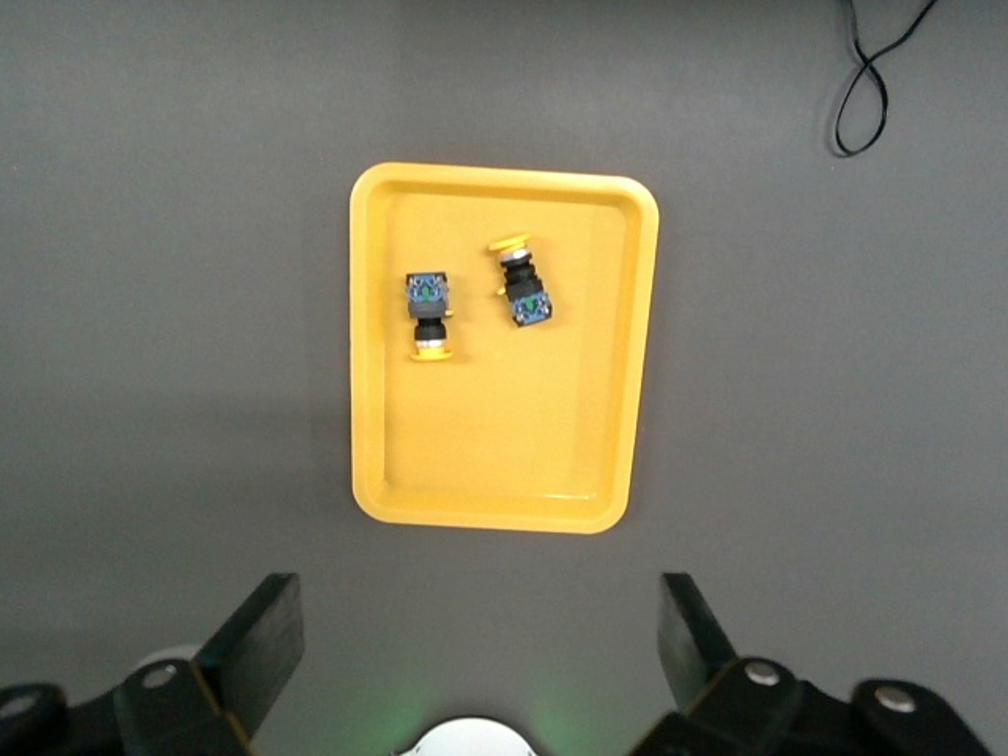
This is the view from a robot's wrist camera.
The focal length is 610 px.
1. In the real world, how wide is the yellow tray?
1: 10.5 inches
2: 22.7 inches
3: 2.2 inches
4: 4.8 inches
1: 10.5 inches
